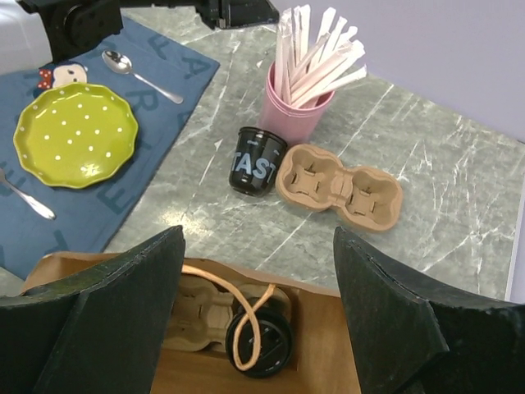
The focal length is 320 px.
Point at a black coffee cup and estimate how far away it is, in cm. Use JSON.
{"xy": [259, 153], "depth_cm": 52.3}
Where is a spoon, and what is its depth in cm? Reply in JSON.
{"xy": [119, 63], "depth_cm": 59.8}
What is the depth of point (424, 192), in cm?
63.0
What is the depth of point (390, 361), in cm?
7.9
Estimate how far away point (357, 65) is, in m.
0.687
